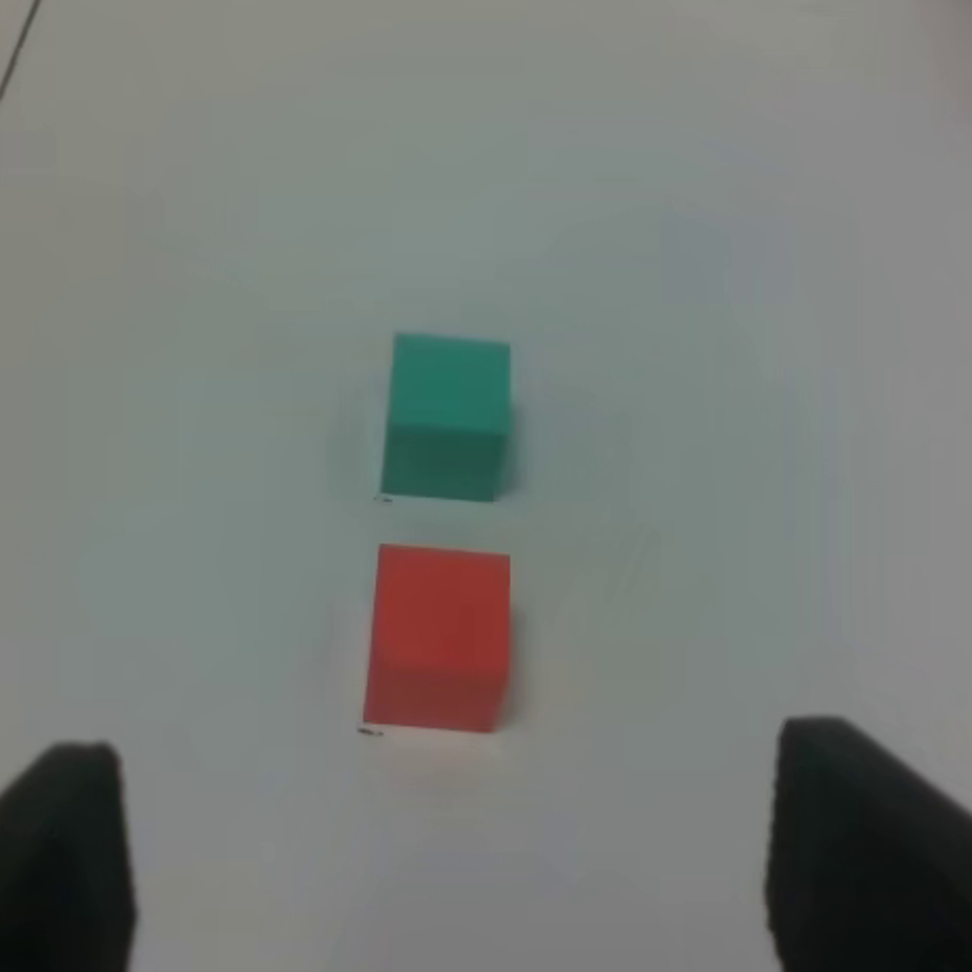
Operator: Looking down the gripper's axis, how far ahead of the tips is the teal block at pixel (448, 412)? Answer in a sentence.
Robot: The approach-axis offset between the TCP and the teal block at pixel (448, 412) is 29.2 cm.
Operator: Please check if the fingers are aligned to the teal block at pixel (448, 412) within 3 cm.
Robot: No
Operator: What's the lateral misalignment of the red block at pixel (444, 637) relative to the jaws? Answer in a sentence.
Robot: Lining my fingers up with the red block at pixel (444, 637) takes a sideways move of 1.2 cm right.
Operator: Approach-axis distance from fingertips to the red block at pixel (444, 637), please. Answer in a sentence.
Robot: The forward distance from the fingertips along the approach axis to the red block at pixel (444, 637) is 22.0 cm.
